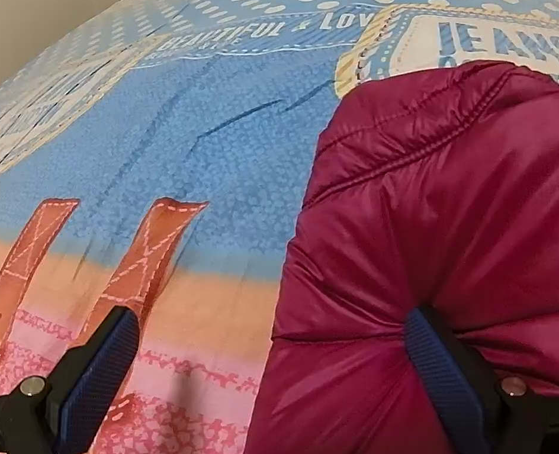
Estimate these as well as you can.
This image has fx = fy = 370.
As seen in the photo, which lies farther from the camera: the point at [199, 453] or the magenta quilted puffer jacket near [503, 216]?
point at [199, 453]

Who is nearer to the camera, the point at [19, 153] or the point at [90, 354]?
point at [90, 354]

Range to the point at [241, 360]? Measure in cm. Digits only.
14.0

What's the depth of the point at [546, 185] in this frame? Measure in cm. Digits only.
8.2

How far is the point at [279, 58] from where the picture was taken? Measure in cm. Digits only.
30.9

